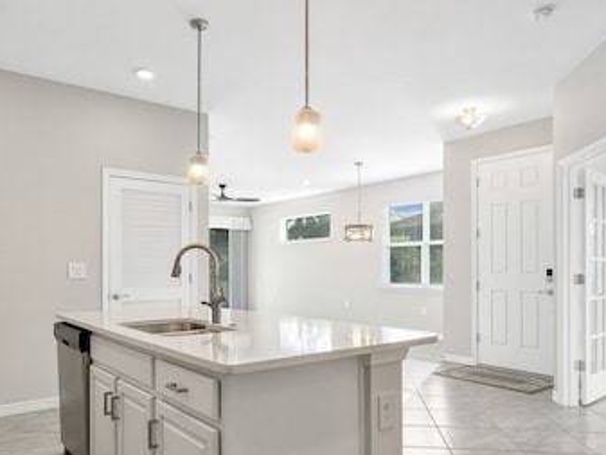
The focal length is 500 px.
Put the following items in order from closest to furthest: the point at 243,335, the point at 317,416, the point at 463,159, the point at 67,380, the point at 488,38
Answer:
the point at 317,416 → the point at 243,335 → the point at 67,380 → the point at 488,38 → the point at 463,159

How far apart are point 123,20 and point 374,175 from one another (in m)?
5.28

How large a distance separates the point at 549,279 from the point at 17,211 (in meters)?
4.69

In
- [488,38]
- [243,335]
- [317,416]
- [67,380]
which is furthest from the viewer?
[488,38]

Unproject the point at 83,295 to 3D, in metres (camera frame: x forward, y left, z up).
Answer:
(4.06, 1.85, -0.58)

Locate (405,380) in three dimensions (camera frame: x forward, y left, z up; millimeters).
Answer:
(4958, -1028, -1562)

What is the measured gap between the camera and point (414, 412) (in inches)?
152

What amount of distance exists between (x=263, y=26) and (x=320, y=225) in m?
6.51

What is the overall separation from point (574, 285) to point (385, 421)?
117 inches

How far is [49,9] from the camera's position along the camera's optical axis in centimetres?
298

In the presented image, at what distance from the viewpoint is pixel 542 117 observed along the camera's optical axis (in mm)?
5178

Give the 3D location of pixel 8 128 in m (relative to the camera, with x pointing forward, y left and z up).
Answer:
(3.80, 2.27, 0.75)

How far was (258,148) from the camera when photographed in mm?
6229

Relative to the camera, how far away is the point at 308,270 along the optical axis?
31.7 feet

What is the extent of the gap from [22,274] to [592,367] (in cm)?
468

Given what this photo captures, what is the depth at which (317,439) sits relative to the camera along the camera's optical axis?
5.29 ft

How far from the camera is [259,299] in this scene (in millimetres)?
10884

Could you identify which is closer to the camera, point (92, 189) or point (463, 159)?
point (92, 189)

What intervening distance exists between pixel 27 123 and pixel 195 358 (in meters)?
3.28

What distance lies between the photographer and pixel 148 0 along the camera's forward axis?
2.91 m

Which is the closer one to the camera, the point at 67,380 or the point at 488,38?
the point at 67,380

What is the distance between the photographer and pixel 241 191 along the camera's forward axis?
920 centimetres

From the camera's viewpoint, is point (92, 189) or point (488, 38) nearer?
point (488, 38)
